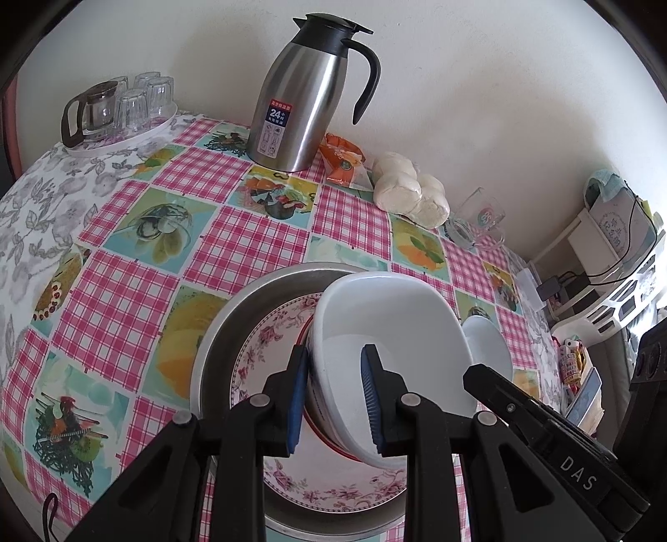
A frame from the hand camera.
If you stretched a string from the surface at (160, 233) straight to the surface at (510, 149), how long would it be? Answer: 70 cm or so.
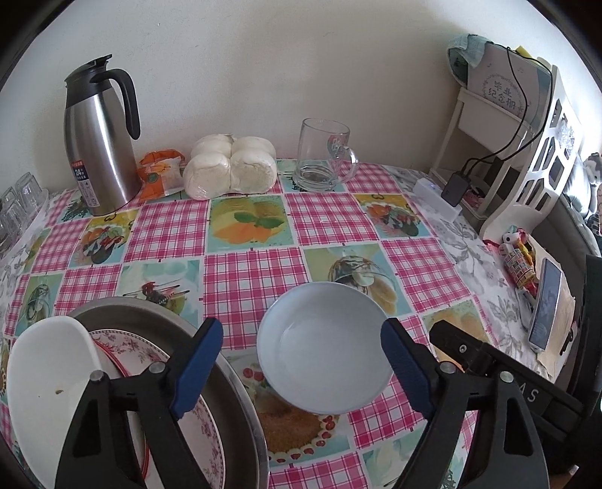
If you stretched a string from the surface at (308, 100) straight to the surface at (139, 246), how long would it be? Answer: 42 cm or so.
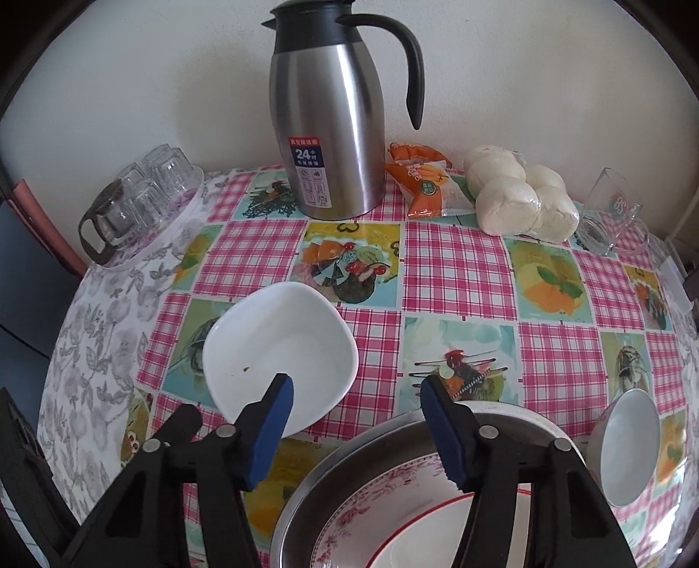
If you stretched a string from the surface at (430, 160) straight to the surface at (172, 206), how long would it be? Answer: 41 cm or so.
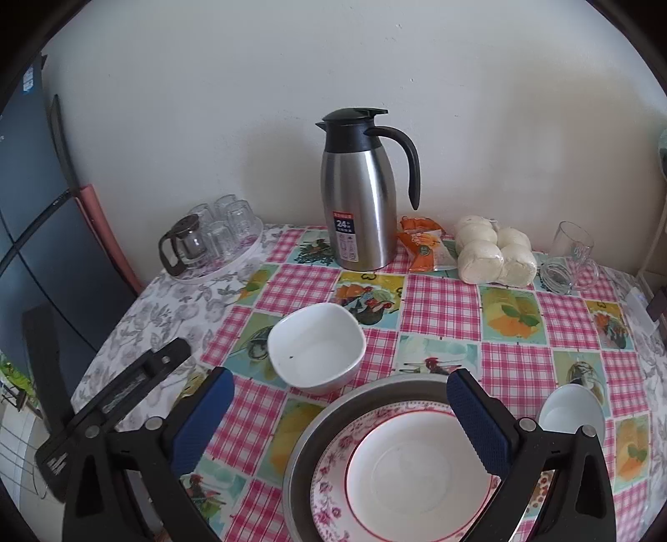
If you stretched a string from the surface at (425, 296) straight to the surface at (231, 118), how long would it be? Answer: 59 cm or so.
